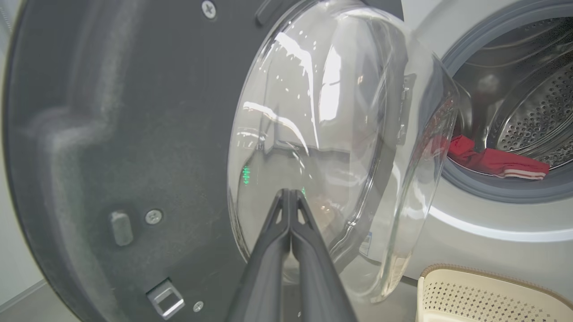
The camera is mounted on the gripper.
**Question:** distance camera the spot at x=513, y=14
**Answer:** 27.8 cm.

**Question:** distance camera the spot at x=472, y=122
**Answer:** 41.1 cm.

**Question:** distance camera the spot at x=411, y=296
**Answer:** 50.6 cm.

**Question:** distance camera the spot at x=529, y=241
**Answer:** 37.2 cm.

